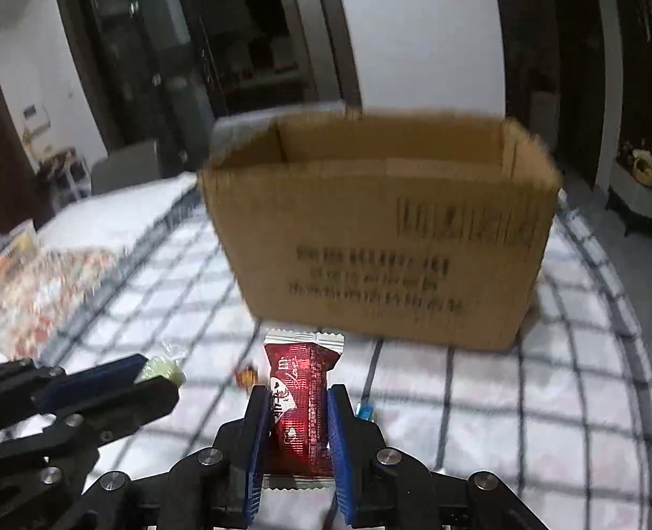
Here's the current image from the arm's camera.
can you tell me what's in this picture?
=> a robot gripper holds a small red wrapped snack over a table with a checked cloth, with an open cardboard box behind it and another gripper off to the left.
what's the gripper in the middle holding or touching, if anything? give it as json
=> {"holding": "small red snack packet"}
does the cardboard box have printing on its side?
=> yes, it does
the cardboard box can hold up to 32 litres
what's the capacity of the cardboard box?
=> 32 litres
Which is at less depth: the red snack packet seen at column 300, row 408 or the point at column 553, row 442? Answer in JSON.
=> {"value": "red snack packet seen at column 300, row 408"}
